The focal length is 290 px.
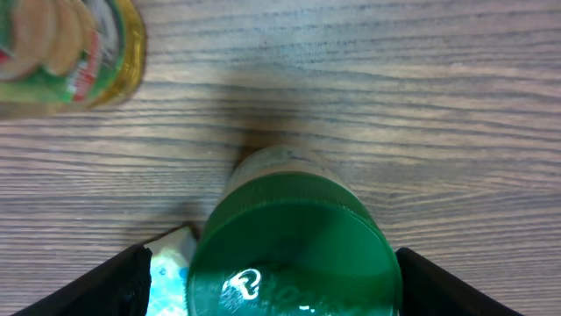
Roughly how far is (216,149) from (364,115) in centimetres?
8.4

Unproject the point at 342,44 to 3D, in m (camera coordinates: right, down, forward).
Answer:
(0.034, -0.059, 0.149)

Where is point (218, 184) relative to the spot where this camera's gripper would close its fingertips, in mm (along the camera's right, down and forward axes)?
(-34, -19, 69)

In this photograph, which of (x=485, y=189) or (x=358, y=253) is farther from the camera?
(x=485, y=189)

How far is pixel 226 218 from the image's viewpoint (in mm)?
77

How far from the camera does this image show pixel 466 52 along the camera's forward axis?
15.1cm

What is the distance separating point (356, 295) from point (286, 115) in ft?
0.331

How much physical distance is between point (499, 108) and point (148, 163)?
7.87 inches

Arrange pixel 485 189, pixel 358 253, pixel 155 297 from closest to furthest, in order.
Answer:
pixel 358 253
pixel 155 297
pixel 485 189

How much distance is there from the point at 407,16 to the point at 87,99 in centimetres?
15.8

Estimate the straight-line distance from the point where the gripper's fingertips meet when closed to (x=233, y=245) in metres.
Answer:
0.025

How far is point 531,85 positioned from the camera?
156 mm

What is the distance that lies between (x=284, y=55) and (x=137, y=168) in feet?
0.338

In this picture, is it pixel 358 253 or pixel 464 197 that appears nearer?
pixel 358 253

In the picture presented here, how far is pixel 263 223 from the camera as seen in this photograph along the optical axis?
7.5 cm

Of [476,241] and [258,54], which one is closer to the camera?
[258,54]

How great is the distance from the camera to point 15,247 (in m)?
0.169

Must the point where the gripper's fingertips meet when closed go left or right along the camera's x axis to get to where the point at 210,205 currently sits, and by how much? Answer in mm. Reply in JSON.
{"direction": "left", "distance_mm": 39}

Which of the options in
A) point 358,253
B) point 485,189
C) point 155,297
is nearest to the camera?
point 358,253

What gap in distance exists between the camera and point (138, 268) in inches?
3.44

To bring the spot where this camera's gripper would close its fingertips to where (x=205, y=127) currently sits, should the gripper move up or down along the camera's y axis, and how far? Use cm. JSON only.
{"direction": "up", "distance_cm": 5.1}

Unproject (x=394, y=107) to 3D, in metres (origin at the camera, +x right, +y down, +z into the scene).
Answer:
(0.065, -0.027, 0.157)

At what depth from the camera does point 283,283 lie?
0.248 feet

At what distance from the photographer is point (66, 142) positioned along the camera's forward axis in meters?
0.157

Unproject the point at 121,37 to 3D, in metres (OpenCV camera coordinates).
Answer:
(-0.069, -0.052, 0.124)

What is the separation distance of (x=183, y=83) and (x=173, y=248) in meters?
0.087

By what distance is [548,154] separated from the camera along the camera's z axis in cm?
16.5
